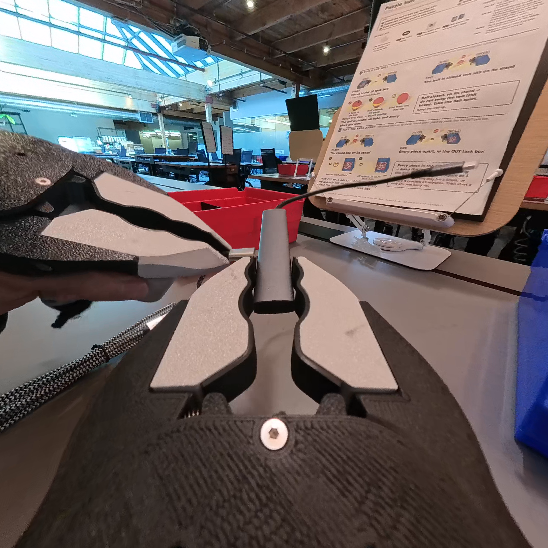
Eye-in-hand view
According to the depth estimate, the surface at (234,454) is 0.047 m from the camera.
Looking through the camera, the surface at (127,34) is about 4.946 m away.
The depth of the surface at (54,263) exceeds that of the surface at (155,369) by 0.035 m.
